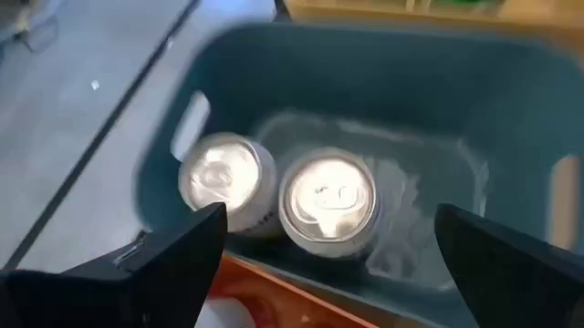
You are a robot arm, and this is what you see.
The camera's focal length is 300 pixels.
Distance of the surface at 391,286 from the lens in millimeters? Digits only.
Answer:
243
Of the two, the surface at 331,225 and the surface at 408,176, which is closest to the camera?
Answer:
surface at 331,225
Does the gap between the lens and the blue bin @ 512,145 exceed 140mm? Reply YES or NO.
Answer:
YES
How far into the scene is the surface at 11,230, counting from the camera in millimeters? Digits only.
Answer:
359
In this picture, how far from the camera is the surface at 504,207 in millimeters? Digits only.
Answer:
234
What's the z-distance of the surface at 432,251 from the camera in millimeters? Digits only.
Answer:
247
